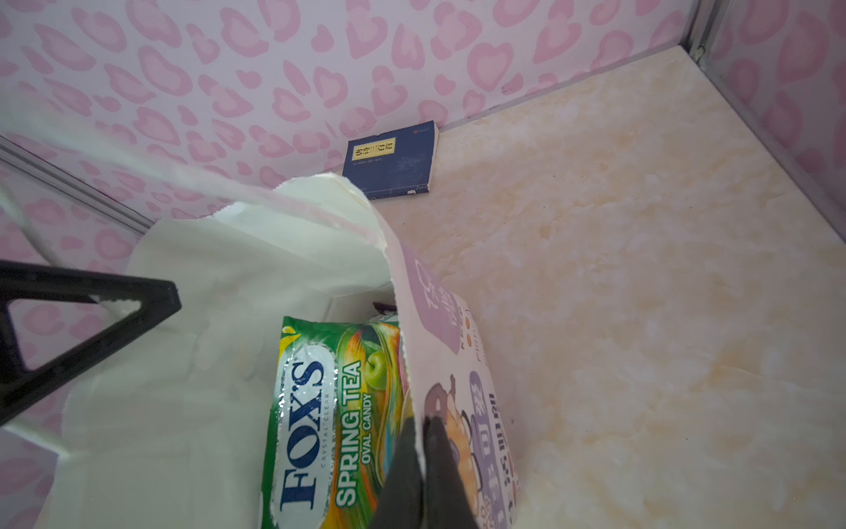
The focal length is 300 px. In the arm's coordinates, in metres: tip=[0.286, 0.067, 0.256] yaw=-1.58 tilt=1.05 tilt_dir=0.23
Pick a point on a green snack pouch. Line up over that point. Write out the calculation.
Green snack pouch: at (339, 412)
Going straight down, the gripper lands at: (464, 440)
Offset right in the image ≈ -0.079 m
Offset up in the image ≈ 0.016 m
Image right, in the arm's axes = (cos(yaw), sin(yaw)) = (cos(-1.58), sin(-1.58)) = (-0.009, -1.000)
Image up, in the arm's axes = (-sin(yaw), cos(yaw)) = (1.000, -0.009)
Move = offset right · image right + offset up · image up = -0.079 · (-0.009, -1.000) + 0.016 · (1.000, -0.009) = (0.017, 0.079) m
Target = tip + move = (0.286, 0.067) + (0.017, 0.079) = (0.303, 0.146) m
Distance to move = √(0.017² + 0.079²) = 0.081 m
Lined up already (within 0.02 m)? 0.081 ≥ 0.02, so no
